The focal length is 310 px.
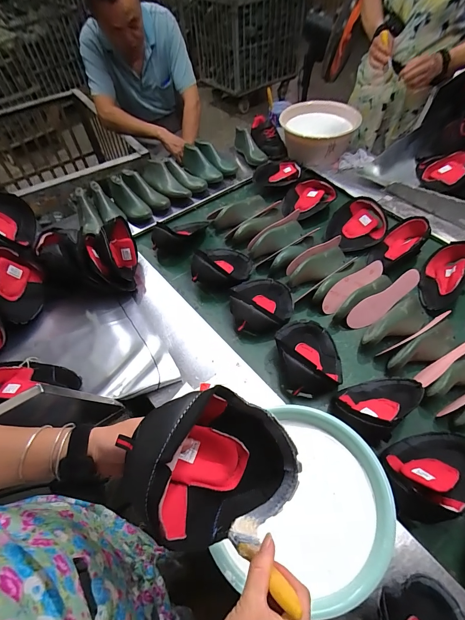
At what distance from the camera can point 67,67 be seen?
7.215 feet

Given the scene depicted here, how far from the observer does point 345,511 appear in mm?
466

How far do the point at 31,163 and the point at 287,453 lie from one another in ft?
6.619

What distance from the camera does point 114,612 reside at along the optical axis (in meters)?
0.304

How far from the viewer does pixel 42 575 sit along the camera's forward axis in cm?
23.6

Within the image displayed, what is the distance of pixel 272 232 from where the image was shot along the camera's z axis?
1016mm

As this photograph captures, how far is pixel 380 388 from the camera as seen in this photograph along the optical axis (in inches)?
28.05

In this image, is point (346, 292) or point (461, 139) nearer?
point (346, 292)

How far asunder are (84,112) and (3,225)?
34.03 inches

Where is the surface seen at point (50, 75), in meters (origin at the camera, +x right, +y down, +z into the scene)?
(-1.179, -1.489, 2.252)

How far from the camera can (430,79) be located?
1184 mm

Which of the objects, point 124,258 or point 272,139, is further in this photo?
point 272,139

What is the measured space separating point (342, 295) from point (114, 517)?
2.475ft

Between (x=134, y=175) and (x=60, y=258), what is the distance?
1.461 feet

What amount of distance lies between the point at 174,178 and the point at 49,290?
1.896 ft

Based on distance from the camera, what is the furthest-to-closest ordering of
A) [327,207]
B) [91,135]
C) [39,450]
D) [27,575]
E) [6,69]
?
[6,69]
[91,135]
[327,207]
[39,450]
[27,575]

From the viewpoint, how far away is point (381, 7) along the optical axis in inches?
50.07

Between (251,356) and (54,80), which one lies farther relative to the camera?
(54,80)

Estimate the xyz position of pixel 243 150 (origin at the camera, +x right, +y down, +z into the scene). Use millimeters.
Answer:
(43, -597, 1290)

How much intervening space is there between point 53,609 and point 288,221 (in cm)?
102.8

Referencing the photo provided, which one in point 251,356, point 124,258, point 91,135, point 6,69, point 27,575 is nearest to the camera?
point 27,575

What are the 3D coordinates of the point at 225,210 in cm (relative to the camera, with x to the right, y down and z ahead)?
(-2.2, -31.9, 108.9)

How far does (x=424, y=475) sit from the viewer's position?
21.42 inches
